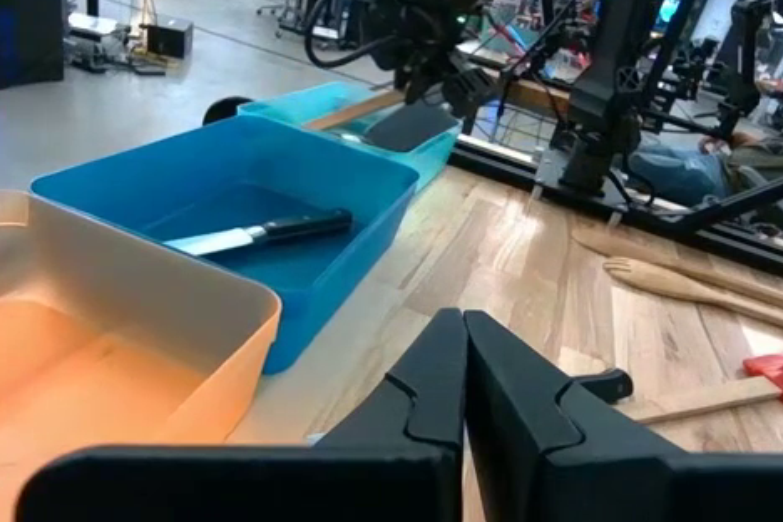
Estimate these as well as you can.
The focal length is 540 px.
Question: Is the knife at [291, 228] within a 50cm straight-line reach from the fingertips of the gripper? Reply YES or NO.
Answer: YES

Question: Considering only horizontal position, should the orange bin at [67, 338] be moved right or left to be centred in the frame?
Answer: Right

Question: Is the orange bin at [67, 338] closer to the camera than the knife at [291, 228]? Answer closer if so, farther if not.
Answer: Closer

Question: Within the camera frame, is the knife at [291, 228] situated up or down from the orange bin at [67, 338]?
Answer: Up

